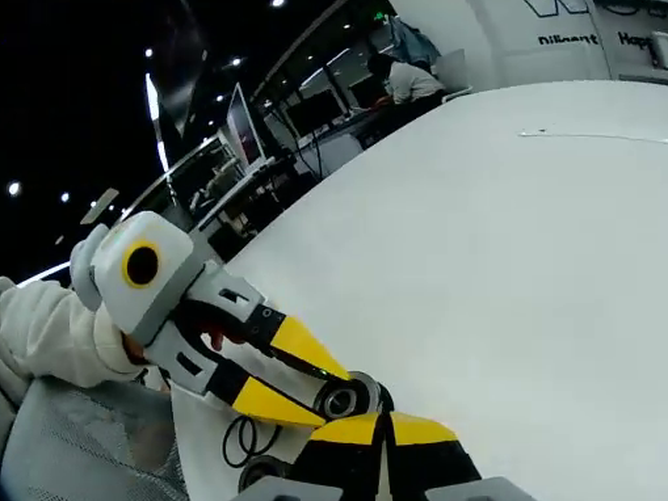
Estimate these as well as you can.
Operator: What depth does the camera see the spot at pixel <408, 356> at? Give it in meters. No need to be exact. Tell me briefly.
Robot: The spot at pixel <408, 356> sits about 0.15 meters away.
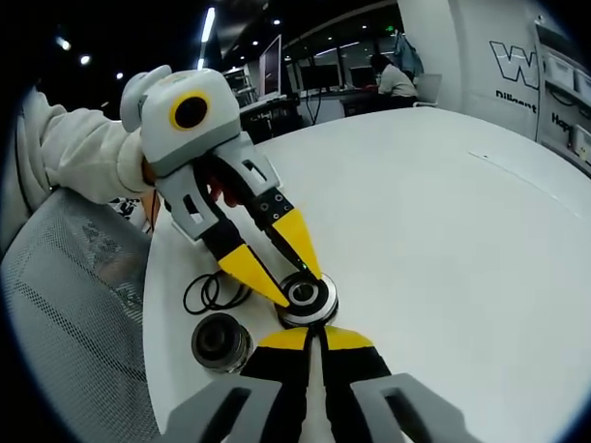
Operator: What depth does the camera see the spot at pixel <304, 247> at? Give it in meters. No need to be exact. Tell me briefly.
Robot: The spot at pixel <304, 247> sits about 0.13 meters away.
